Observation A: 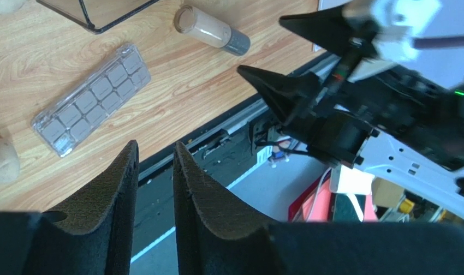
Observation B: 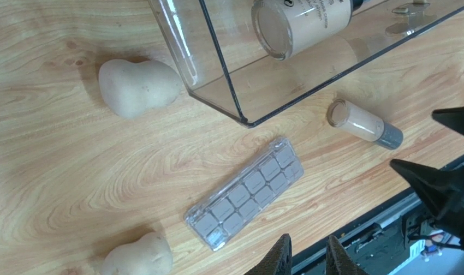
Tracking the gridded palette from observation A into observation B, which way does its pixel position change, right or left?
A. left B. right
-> B.
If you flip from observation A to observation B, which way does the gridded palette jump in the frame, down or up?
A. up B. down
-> B.
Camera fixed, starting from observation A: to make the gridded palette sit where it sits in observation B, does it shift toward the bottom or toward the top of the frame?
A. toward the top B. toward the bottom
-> B.
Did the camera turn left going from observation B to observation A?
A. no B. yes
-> A.
